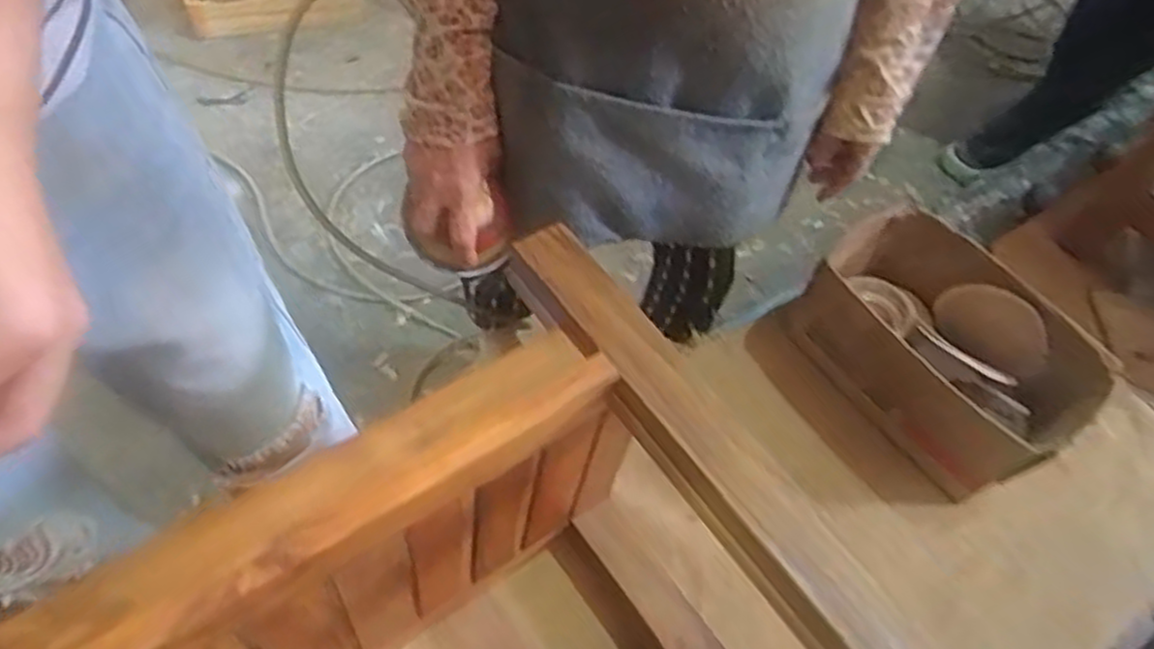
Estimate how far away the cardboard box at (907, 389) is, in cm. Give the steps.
Endpoints: (841, 239), (1061, 449)
Physical span ≈ 33.2 cm
Apparent span = sqrt((1061 - 841)^2 + (449 - 239)^2) = 304 px
Focal length ≈ 770 px
Distance = focal length * physical span / apparent span = 770 * 33.2 / 304 = 84.1 cm
